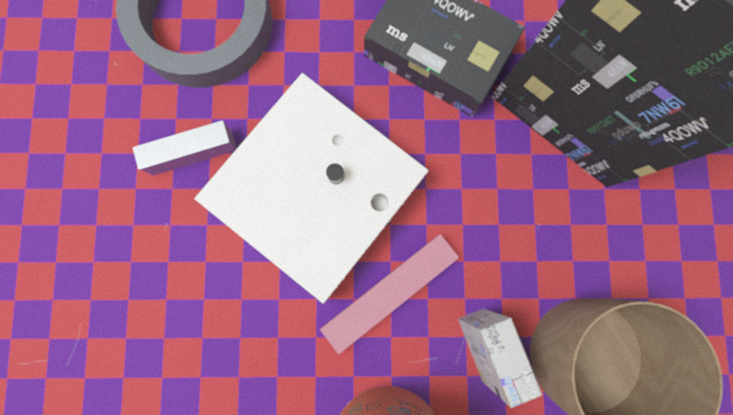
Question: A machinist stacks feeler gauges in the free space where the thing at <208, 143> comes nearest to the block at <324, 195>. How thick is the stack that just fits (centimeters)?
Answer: 1.3

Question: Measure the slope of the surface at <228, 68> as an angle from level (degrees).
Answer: 89

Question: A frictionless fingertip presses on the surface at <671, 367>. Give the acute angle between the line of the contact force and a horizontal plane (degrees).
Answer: 2

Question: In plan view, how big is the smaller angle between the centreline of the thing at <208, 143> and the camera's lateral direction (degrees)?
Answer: 18

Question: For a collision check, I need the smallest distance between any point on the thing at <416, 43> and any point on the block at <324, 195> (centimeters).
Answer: 4.9

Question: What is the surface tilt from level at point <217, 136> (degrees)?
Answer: 0

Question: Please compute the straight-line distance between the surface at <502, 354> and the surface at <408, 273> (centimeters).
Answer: 8.3

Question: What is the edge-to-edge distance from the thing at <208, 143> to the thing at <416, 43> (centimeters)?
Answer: 11.4

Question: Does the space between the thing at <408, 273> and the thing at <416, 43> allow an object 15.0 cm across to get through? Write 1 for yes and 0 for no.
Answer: 0

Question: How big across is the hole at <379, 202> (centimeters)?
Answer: 1.2

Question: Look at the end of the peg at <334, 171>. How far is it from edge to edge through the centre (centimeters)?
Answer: 1.1

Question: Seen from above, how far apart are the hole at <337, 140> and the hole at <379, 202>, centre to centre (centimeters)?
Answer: 5.0

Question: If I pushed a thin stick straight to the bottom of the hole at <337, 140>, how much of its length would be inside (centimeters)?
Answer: 0.6

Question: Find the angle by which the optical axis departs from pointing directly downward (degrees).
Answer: 8

